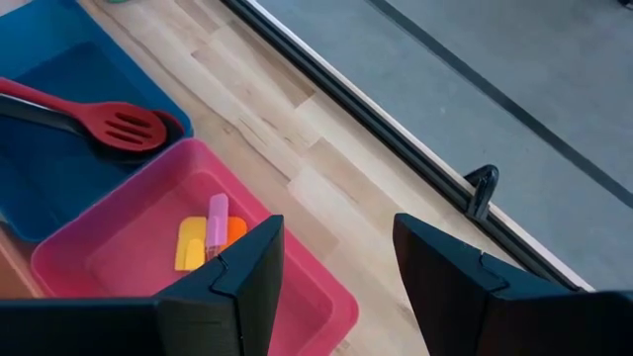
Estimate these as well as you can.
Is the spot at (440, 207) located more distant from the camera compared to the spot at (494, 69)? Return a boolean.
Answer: False
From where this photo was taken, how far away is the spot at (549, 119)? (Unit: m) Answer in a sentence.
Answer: It's 1.57 metres away.
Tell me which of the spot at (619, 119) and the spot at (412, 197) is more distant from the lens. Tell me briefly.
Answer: the spot at (619, 119)
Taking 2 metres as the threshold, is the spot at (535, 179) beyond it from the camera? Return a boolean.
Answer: False
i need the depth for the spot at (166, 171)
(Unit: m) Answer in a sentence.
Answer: It's about 0.36 metres away.
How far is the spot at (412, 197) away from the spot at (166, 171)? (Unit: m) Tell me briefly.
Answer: Looks like 0.30 metres.
